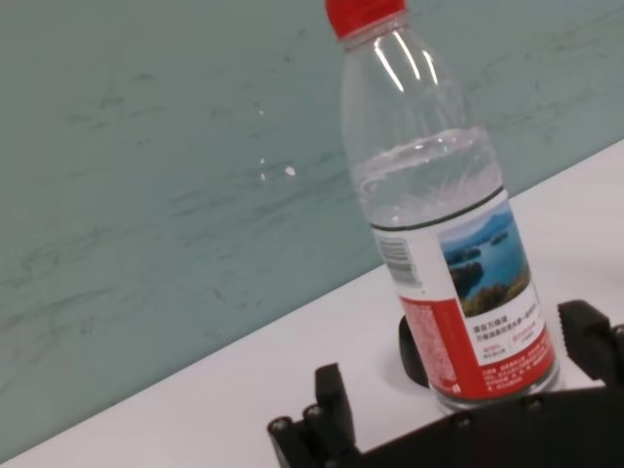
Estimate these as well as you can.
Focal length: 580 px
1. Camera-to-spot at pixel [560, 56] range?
637 mm.
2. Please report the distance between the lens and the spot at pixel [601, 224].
495 mm.
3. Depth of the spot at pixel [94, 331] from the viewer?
487 mm.
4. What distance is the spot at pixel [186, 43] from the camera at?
485 mm.
